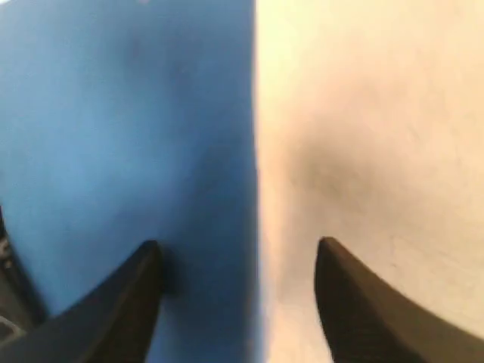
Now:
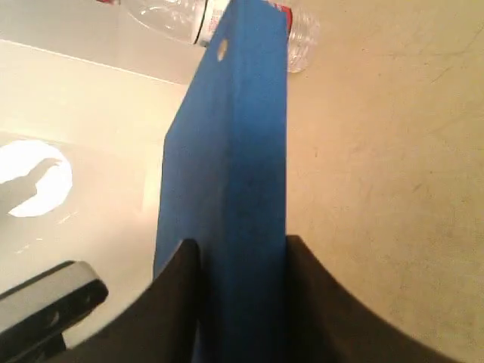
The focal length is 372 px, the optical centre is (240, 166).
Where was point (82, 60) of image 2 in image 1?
out of view
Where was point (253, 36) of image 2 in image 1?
out of view
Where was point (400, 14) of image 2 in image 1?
out of view
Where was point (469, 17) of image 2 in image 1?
out of view
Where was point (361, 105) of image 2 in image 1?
out of view
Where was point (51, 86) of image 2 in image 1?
out of view
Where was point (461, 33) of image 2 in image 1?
out of view
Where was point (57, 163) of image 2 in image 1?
out of view
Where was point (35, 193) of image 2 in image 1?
out of view
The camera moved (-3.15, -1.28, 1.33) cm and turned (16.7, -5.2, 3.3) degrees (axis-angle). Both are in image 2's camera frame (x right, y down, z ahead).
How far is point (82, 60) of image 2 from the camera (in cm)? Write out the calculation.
In image 1: out of view, so can't triangulate
Depth by eye ≈ 88.6 cm
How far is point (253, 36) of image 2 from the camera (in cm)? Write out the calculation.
In image 1: out of view, so can't triangulate
Depth by eye ≈ 10.9 cm
